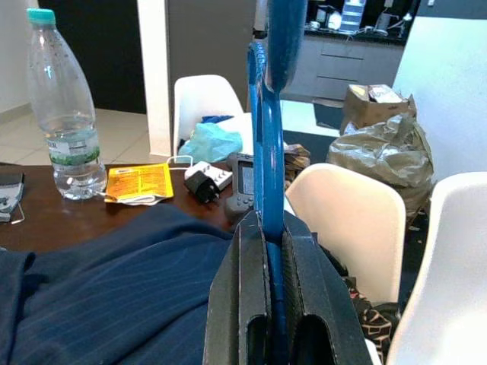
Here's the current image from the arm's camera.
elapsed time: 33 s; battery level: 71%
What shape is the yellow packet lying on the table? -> The yellow packet is flat and roughly rectangular.
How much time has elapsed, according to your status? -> The elapsed time is 33 seconds.
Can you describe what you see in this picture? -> I see a cluttered dark table with a plastic bottle, a yellow packet, small electronics and dark blue fabric, with white chairs and bags around it and a gripper in the foreground.
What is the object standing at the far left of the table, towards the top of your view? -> A clear plastic bottle
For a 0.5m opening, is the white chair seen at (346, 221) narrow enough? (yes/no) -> yes
